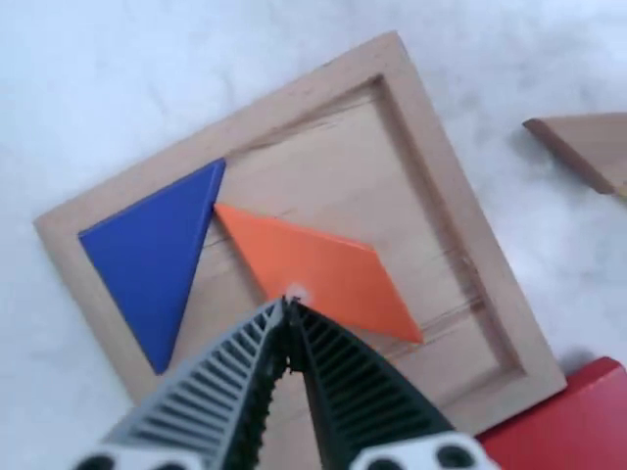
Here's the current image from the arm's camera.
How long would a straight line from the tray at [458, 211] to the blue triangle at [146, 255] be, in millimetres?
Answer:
93
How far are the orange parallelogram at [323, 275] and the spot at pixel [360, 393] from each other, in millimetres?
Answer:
47
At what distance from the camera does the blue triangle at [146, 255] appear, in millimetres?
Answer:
130
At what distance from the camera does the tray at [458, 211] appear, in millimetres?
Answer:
133
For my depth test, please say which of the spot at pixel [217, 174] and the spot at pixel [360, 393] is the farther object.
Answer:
spot at pixel [217, 174]
